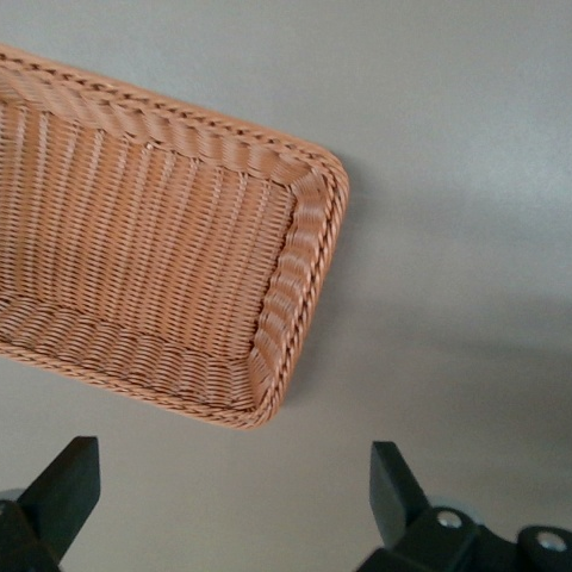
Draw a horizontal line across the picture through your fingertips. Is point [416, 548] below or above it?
below
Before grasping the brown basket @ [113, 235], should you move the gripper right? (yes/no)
no
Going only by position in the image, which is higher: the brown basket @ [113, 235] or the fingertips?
the brown basket @ [113, 235]
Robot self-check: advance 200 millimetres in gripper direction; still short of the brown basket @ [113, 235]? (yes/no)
yes
